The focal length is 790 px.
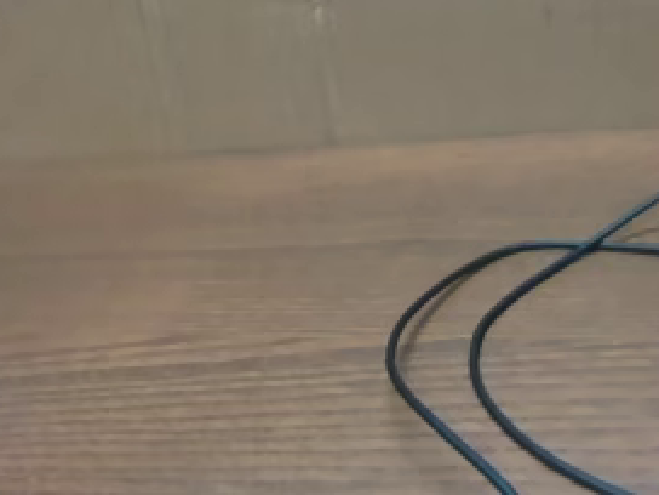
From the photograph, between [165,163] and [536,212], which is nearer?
[536,212]

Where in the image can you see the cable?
(478, 355)

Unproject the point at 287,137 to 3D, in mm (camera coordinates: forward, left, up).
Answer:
(666, 36, 95)

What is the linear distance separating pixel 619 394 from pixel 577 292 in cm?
8.0

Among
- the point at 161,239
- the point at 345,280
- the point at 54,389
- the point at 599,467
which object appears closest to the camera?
the point at 599,467

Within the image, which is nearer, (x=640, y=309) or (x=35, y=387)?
(x=640, y=309)

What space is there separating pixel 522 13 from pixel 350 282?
25.3 cm

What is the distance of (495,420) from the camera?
1.178 ft

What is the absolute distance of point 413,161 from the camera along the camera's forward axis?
0.609 metres

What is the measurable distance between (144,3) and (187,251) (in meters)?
0.230

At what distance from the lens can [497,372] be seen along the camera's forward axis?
1.270ft

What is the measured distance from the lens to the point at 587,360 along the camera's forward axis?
1.258ft

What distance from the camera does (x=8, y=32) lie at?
67.7 cm

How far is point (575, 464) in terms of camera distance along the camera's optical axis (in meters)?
0.332

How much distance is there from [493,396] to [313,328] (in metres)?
0.111

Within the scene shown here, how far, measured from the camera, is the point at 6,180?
715mm

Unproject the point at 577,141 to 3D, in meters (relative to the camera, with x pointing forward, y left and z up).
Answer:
(0.590, -0.189, 0.080)

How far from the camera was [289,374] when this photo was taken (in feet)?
1.349
